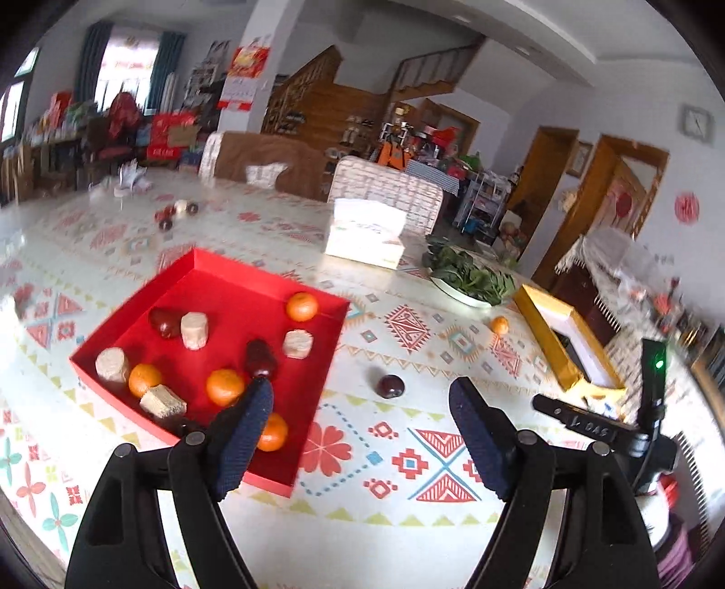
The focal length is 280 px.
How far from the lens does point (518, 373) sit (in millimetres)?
391

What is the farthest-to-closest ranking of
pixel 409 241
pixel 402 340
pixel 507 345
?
pixel 409 241 > pixel 507 345 > pixel 402 340

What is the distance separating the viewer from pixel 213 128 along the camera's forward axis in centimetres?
203.5

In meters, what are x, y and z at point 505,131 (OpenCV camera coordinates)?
(2.588, -3.140, 3.825)

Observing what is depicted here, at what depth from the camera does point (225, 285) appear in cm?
34.3

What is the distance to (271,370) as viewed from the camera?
0.241m

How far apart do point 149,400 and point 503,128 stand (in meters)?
5.578

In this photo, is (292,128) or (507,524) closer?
(507,524)

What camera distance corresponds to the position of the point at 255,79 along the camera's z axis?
5.730 ft

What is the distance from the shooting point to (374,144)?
2483 millimetres

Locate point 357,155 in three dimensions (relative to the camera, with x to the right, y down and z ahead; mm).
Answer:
(-49, -1837, 3061)

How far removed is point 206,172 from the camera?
2.726 ft

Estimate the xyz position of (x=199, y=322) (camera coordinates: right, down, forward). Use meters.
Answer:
(-0.161, 0.017, 0.243)

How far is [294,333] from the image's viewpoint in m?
0.294

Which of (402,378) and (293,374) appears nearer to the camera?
(293,374)

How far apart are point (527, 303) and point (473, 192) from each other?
375.1cm

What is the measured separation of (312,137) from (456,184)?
203.0 cm

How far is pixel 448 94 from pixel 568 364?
5092 mm

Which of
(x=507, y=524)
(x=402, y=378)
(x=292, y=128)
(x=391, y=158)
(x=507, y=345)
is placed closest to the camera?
(x=507, y=524)

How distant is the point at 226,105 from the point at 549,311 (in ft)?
9.385

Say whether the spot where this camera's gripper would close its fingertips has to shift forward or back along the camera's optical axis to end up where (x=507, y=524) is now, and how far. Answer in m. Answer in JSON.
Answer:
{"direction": "back", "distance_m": 0.090}

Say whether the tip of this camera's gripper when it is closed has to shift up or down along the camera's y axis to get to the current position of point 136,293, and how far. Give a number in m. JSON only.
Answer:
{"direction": "up", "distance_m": 0.048}

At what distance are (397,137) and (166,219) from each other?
2.680 meters

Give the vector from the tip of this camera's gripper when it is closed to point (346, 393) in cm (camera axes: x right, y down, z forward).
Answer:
(-1.5, 5.7, 14.7)

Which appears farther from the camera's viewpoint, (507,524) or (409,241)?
(409,241)

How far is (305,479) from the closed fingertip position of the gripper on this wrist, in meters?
0.133

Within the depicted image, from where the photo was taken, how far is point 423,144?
276.8 centimetres
